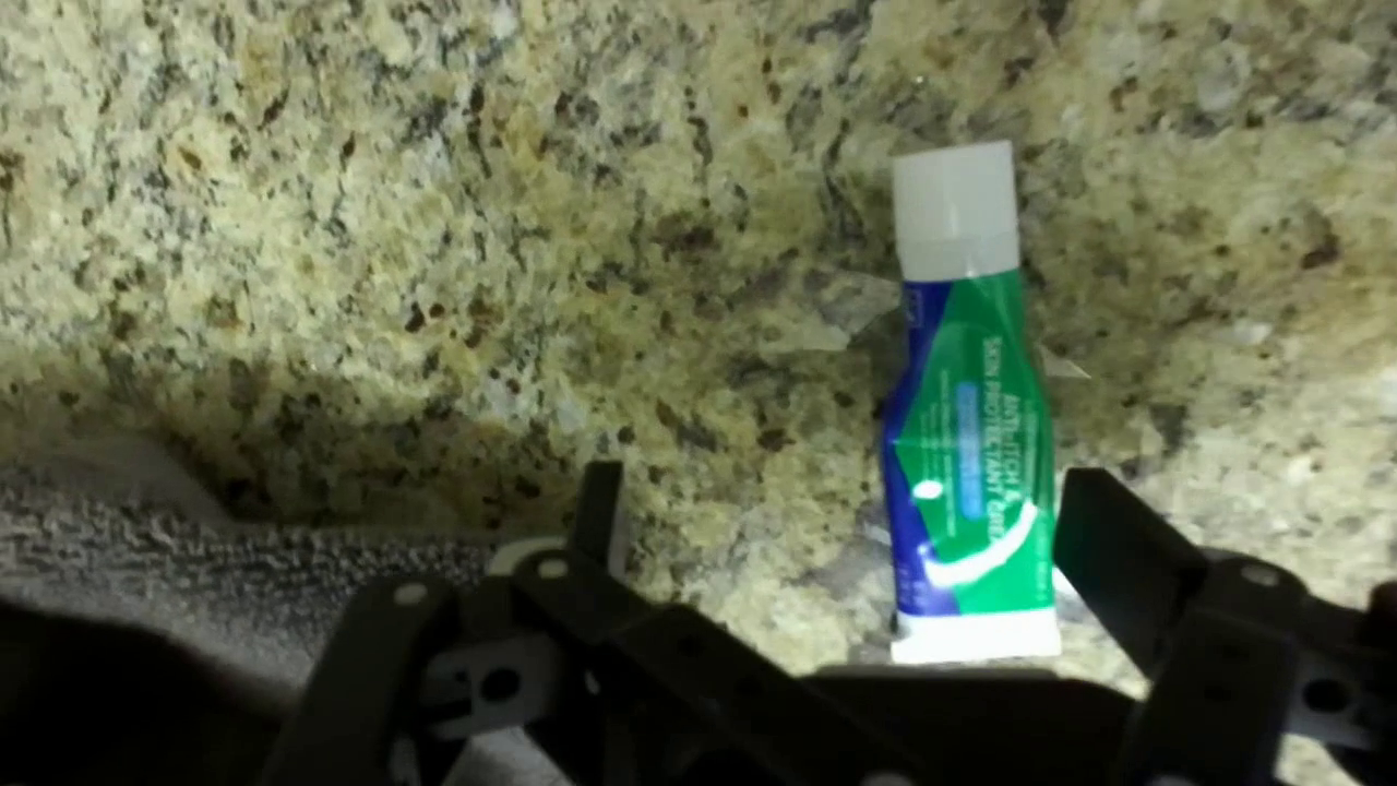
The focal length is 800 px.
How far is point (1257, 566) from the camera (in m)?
0.117
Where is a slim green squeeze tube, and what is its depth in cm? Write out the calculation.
Pixel: (967, 427)
Edges: (886, 406), (1044, 398)
Size in pixels = √((1044 − 886)² + (406 − 398)²) = 158 px
True size ≈ 3.2 cm
Distance = focal length × true size ÷ size in pixels = 800 × 3.2 ÷ 158 = 16.2 cm
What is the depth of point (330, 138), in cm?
20.4
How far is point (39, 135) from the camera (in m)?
0.224
